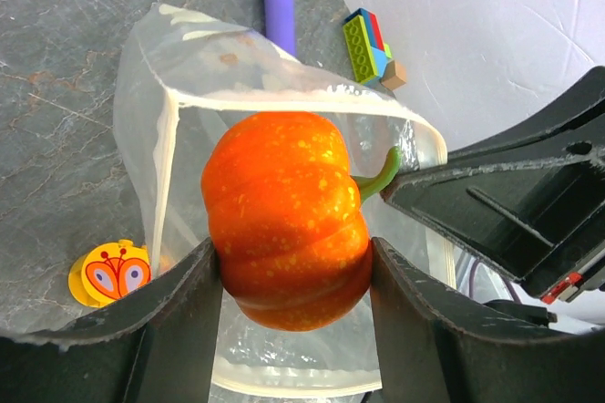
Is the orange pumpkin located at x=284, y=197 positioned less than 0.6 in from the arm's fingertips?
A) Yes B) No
B
